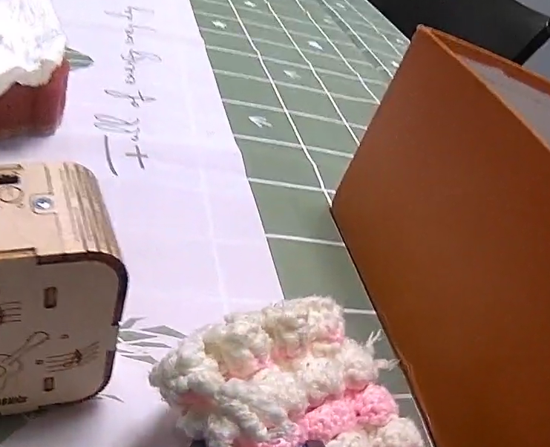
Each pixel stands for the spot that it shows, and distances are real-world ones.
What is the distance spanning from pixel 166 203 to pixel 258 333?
0.135 metres

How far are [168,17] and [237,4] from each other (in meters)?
0.122

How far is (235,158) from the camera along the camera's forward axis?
32.6 centimetres

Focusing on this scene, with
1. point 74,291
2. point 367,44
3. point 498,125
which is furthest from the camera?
point 367,44

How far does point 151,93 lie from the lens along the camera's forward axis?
1.172 ft

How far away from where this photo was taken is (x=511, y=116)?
19.4 cm

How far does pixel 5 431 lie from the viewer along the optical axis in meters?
0.156

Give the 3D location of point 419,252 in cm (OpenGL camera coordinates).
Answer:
(6.4, -1.1, -23.9)

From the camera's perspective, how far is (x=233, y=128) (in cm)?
35.6

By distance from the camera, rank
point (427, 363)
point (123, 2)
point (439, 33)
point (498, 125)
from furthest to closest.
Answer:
point (123, 2), point (439, 33), point (427, 363), point (498, 125)

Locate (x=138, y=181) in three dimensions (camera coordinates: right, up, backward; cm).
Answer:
(-7.0, 2.3, -28.0)

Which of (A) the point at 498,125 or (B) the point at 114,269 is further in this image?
(A) the point at 498,125

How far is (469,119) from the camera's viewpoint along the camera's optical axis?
0.215m

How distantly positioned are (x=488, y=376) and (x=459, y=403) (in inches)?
0.79

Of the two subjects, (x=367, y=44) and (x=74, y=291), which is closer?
(x=74, y=291)

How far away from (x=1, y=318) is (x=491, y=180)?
0.574 feet

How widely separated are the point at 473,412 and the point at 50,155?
0.776ft

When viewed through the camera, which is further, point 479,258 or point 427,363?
point 427,363

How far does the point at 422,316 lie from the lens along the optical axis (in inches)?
9.15

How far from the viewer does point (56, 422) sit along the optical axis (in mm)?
166

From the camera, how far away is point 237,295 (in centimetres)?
24.0

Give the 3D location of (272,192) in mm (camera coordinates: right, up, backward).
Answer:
(-1, 17, -312)

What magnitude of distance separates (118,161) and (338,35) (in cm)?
39.4
